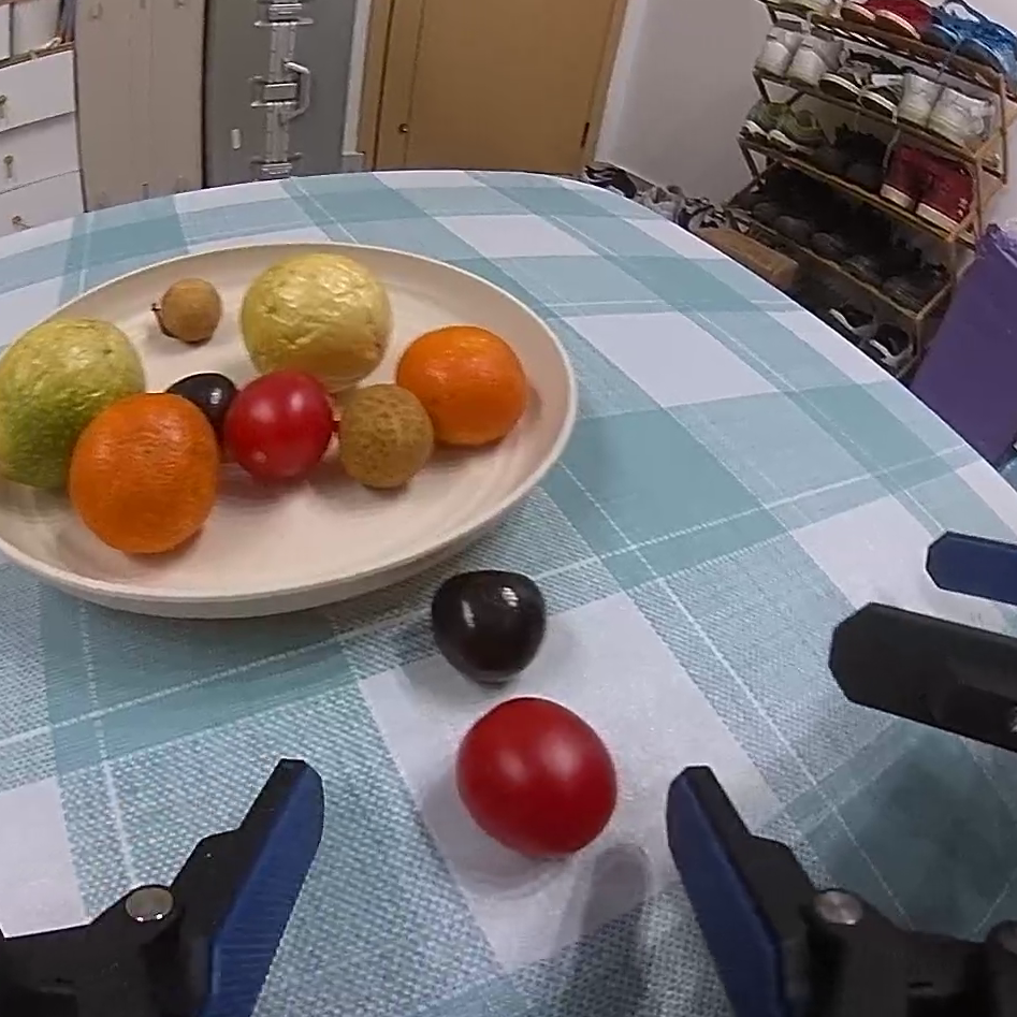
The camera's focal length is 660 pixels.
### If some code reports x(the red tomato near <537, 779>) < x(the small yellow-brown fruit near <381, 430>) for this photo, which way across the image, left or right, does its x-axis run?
left

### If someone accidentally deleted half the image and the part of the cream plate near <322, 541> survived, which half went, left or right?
right

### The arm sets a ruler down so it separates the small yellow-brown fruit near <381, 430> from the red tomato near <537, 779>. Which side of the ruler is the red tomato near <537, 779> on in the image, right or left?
right

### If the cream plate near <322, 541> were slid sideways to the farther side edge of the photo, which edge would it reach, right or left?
right

